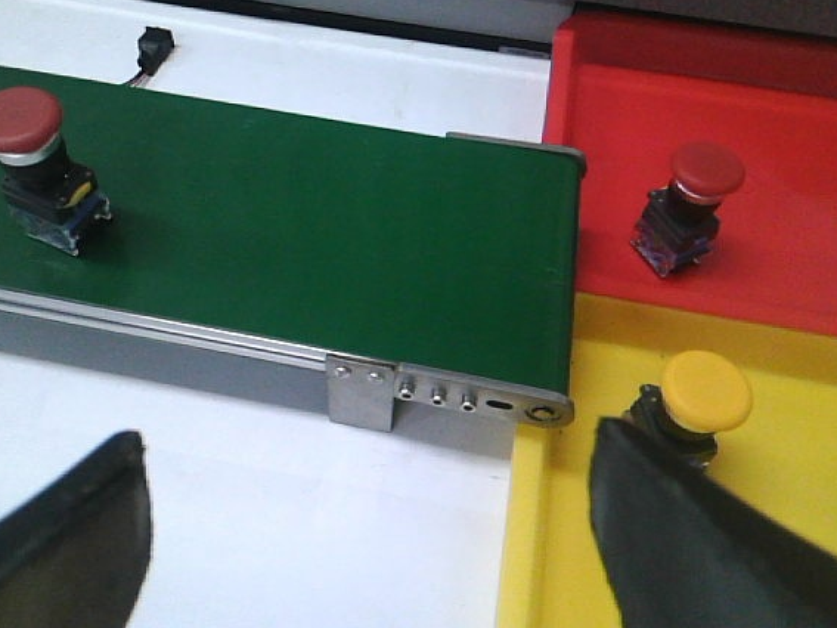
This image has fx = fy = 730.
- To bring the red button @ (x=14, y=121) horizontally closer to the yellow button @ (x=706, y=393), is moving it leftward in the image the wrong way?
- yes
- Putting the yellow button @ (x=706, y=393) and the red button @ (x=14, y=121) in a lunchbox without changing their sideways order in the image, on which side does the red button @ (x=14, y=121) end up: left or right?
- left
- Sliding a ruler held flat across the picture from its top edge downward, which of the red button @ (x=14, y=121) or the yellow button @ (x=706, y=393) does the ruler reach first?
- the red button
